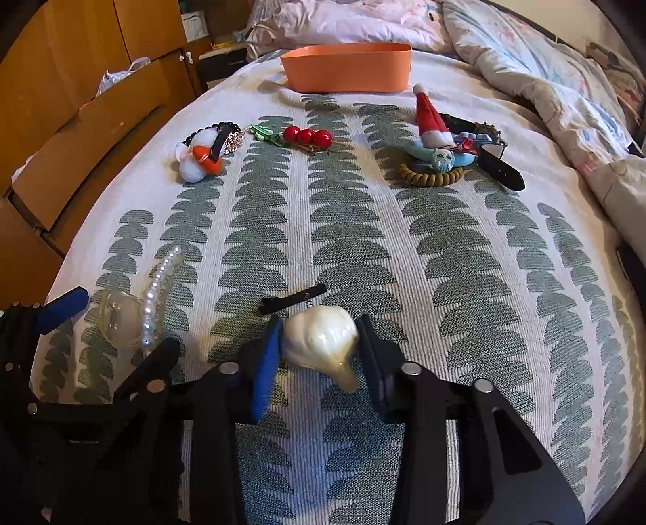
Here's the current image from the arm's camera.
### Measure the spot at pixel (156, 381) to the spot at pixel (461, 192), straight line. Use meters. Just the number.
0.203

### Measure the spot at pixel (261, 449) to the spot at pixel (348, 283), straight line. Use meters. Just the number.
0.101

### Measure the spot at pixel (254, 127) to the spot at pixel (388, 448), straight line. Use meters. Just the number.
0.308

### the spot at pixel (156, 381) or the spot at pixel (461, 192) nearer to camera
spot at pixel (156, 381)

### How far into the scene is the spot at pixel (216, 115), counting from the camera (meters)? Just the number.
0.288

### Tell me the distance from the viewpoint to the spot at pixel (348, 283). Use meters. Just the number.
0.136

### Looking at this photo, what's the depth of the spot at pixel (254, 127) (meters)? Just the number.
0.253

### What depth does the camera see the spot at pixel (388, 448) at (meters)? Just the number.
0.086

